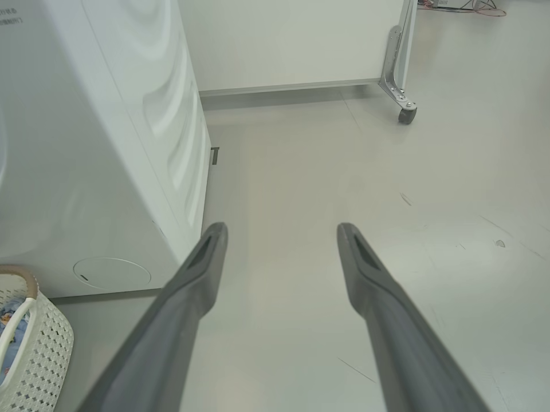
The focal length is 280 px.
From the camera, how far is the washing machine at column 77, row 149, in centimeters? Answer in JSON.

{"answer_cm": 26.2}

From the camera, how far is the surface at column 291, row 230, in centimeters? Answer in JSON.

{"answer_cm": 59.6}

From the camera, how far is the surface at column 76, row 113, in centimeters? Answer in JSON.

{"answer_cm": 23.7}

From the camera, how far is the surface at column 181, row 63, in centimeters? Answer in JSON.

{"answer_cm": 52.0}

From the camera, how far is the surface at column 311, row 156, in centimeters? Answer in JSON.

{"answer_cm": 77.3}

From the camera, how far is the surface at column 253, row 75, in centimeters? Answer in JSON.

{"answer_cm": 87.4}

